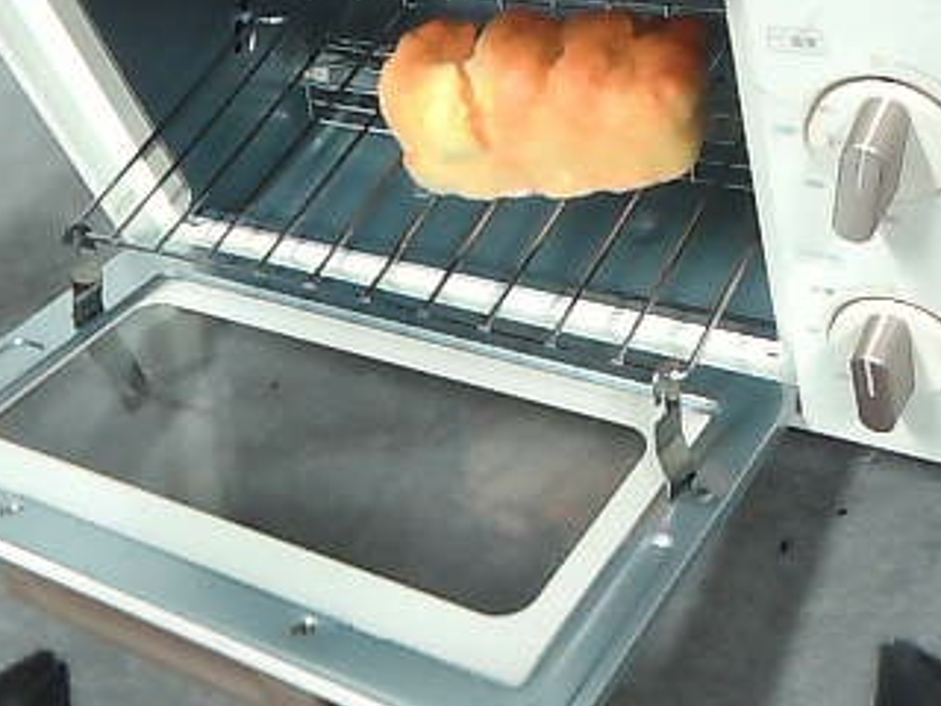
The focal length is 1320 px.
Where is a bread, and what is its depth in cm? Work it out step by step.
Pixel: (527, 104)
Endpoints: (383, 104), (701, 104)
Size in the image = 701 − 383 = 318 px
Real size ≈ 10.2 cm
Distance = focal length × real size / size in the image = 1320 × 10.2 / 318 = 42.3 cm
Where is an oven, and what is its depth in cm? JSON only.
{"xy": [398, 442], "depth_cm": 50.0}
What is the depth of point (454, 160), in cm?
41.9
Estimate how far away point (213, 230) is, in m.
0.546
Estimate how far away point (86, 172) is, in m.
0.540
